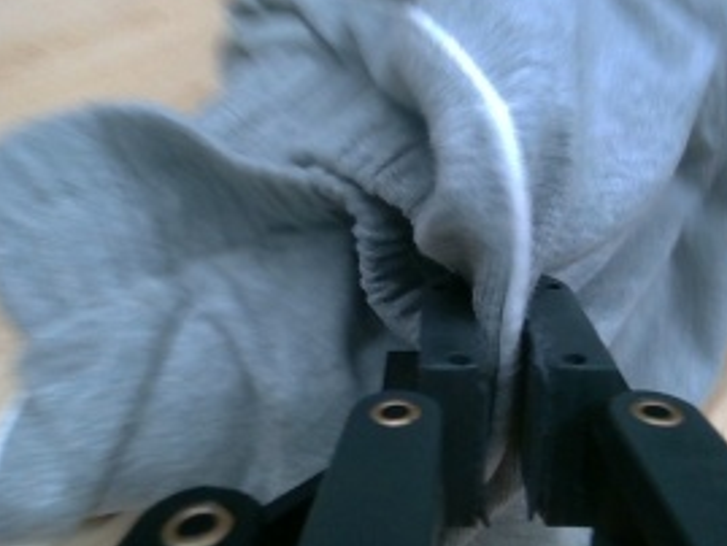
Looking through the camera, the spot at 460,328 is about 9 cm away.
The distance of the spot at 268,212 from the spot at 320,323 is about 3 cm.
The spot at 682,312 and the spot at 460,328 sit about 12 cm from each other.
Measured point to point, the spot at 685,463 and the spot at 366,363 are 11 cm apart.
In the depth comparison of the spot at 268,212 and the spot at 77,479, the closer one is the spot at 77,479.
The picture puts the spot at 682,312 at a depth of 17 cm.
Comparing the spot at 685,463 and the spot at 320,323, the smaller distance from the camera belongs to the spot at 685,463.
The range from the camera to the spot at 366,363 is 16 cm.
